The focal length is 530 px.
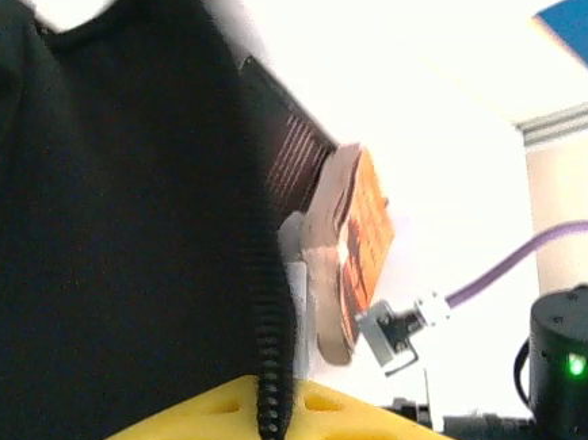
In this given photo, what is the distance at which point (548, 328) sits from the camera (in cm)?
26.3

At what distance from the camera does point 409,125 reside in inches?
25.23

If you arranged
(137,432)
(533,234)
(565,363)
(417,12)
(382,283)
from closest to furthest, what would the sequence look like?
(137,432), (565,363), (382,283), (417,12), (533,234)

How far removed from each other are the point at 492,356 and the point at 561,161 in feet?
1.241

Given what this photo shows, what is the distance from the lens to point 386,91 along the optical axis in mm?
621

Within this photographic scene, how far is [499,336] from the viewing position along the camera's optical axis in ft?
2.240

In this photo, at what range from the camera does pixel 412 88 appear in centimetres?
66.3

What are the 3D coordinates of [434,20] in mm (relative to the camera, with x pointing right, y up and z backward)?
(171, 244, -651)

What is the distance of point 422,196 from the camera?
62.6 cm

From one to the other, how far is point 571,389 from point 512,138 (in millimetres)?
642

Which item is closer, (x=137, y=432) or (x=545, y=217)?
(x=137, y=432)

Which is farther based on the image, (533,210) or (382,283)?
(533,210)

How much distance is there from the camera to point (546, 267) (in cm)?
84.2

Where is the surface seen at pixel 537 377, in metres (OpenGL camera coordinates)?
(0.123, -0.080, -0.277)

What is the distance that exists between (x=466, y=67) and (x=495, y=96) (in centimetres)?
9.4

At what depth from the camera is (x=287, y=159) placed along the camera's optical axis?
0.470m

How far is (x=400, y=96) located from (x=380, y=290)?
0.797 feet

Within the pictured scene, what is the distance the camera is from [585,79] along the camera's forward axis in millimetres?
767

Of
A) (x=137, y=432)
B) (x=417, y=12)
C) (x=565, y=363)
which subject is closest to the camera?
(x=137, y=432)

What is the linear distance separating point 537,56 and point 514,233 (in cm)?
24.4

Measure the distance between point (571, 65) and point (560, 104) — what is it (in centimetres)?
11.3

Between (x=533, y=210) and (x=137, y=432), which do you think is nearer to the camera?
(x=137, y=432)

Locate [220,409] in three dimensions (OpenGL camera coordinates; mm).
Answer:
(-11, -28, -80)
